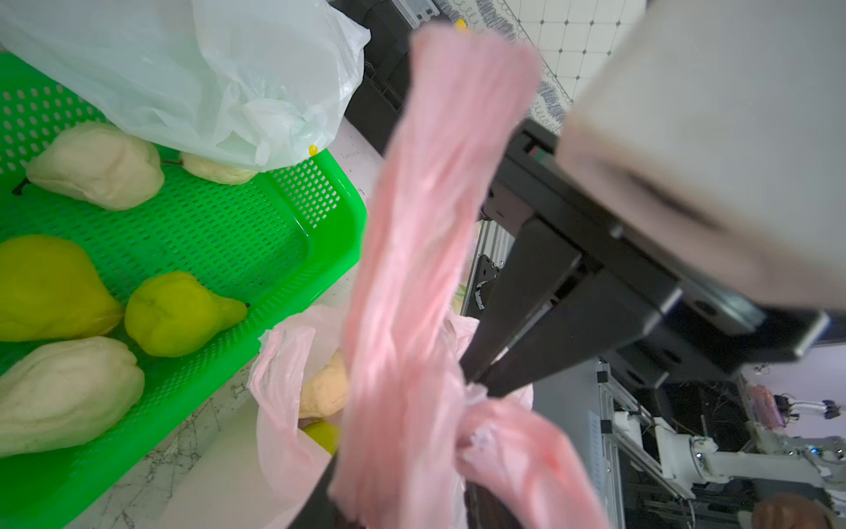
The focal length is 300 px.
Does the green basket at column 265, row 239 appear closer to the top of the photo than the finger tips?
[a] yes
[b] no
a
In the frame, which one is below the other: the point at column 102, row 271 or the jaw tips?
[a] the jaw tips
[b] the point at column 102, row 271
a
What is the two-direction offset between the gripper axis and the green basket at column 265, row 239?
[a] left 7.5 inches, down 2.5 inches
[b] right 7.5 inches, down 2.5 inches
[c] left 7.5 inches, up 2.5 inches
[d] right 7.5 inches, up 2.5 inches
a
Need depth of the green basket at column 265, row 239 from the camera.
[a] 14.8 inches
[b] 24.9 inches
a
